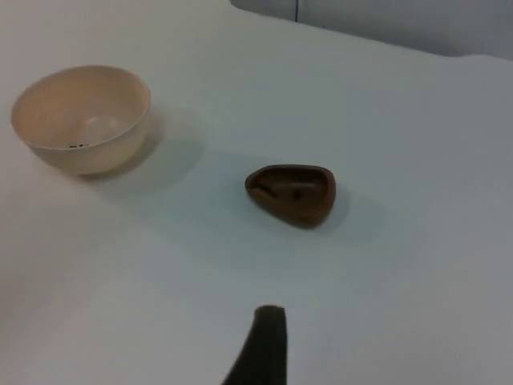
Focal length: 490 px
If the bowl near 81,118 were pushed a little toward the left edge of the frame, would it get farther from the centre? Yes.
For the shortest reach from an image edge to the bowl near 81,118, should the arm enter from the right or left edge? Left.
